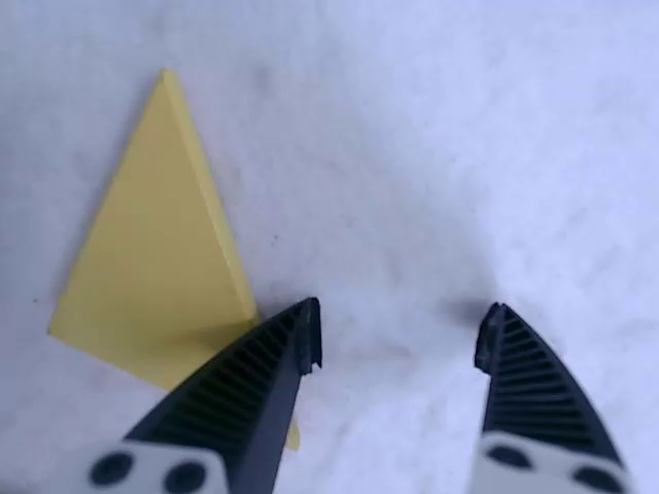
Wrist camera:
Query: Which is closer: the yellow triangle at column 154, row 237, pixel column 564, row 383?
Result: Pixel column 564, row 383 is closest.
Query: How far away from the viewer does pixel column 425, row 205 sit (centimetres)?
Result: Around 12.3 centimetres.
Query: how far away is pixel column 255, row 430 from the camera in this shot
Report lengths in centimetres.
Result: The depth is 8.7 centimetres.
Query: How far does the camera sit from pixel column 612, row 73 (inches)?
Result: It's about 4.6 inches away.
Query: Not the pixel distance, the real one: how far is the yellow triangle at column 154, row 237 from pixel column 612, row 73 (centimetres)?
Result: roughly 12.2 centimetres
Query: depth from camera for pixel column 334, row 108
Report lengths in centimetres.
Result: Its depth is about 11.4 centimetres.
